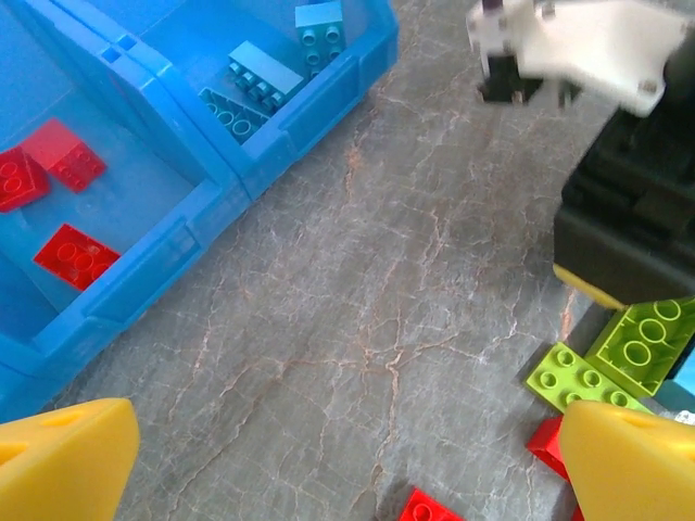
how far away is point 193,249 from point 176,457
(in cm)
Answer:
12.3 centimetres.
how far away is point 312,315 from the camera in this shot
(in cm)
Answer:
27.2 centimetres.
What's the camera's distance to point 193,249 (cm)?
Answer:
26.3 centimetres.
